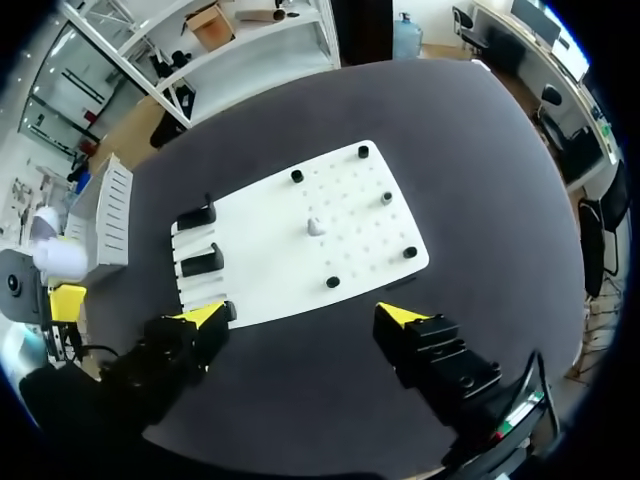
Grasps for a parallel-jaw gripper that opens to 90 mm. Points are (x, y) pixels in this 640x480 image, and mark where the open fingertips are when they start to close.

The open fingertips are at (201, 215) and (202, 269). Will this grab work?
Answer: No

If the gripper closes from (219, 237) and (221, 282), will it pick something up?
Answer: Yes

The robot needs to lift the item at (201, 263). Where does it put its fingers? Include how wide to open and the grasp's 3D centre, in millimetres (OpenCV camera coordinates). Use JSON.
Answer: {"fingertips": [[207, 247], [213, 281]], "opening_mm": 42, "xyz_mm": [-115, 37, 230]}

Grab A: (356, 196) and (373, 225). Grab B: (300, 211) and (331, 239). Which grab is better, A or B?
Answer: B

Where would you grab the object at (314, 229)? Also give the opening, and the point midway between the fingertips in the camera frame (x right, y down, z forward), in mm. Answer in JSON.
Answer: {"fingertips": [[305, 214], [325, 237]], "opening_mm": 33, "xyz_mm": [8, -8, 218]}

